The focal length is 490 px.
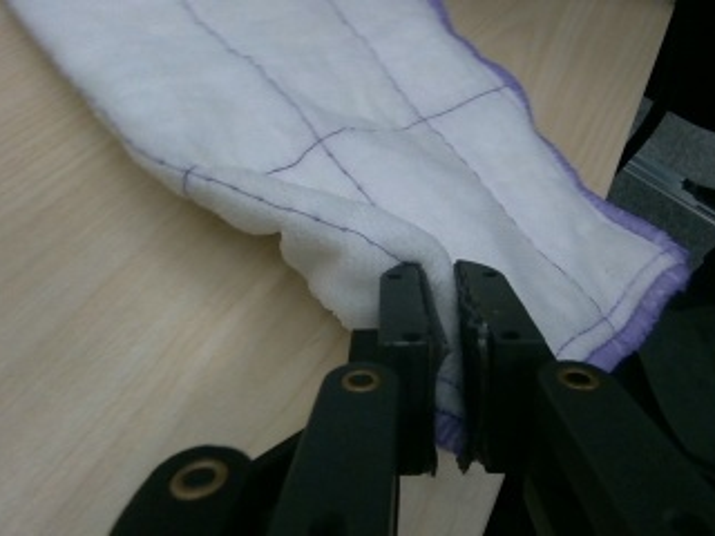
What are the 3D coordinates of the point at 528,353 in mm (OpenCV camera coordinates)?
(27, 13, 73)

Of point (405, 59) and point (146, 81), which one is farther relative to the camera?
point (405, 59)

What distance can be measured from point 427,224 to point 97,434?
0.093 metres

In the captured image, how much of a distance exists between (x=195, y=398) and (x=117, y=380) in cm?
1.7

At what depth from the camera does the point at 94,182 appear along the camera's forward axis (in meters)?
0.133

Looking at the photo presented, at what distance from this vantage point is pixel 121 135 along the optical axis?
0.405 ft

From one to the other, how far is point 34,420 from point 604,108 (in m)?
0.223

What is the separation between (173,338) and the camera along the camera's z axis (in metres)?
0.118

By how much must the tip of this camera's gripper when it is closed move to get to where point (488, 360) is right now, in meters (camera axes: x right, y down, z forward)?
(0.002, 0.008, -0.034)

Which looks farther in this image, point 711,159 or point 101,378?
point 711,159

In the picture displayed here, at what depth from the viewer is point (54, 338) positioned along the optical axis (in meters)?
0.113

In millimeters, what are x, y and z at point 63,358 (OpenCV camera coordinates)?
(-64, 20, 111)

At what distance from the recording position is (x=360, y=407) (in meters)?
0.064

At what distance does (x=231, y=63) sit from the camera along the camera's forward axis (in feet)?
0.492

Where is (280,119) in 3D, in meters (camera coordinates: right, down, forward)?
(-0.022, -0.043, 0.141)

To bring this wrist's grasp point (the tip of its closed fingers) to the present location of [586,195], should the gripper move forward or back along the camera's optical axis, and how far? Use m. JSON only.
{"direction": "forward", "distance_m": 0.055}

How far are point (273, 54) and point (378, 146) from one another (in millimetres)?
48

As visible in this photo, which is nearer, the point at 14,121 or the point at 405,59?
the point at 14,121

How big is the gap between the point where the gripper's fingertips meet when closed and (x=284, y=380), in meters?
0.042

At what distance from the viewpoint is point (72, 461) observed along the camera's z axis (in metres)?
0.103

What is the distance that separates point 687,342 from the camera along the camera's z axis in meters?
0.267

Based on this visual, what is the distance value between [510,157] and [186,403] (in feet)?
0.426

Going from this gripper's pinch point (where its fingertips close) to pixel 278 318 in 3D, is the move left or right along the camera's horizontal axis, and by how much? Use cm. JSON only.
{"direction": "left", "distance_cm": 4.0}

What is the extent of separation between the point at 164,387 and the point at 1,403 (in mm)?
30

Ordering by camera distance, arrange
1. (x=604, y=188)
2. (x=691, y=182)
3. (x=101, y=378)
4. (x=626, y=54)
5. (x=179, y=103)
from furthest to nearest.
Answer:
(x=691, y=182) → (x=626, y=54) → (x=604, y=188) → (x=179, y=103) → (x=101, y=378)

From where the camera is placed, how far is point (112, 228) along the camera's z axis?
128 mm

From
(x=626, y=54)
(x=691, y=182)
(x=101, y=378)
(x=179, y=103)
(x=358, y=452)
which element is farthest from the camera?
(x=691, y=182)
